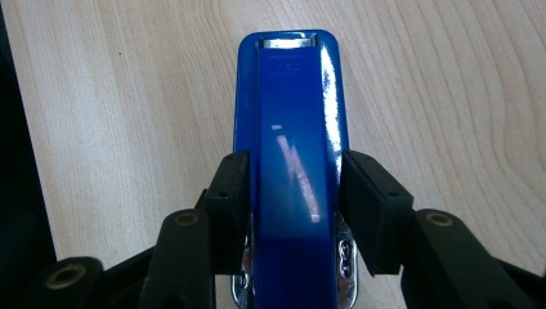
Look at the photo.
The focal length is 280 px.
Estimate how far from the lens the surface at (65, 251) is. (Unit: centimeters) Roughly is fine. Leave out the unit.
14
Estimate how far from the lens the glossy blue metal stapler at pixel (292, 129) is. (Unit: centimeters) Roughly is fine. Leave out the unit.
9
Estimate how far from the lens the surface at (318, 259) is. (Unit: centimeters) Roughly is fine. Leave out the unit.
9
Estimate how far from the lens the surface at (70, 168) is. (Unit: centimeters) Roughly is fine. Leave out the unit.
14
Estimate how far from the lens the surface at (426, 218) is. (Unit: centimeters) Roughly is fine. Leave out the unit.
7
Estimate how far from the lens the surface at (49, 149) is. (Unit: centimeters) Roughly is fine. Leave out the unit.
15
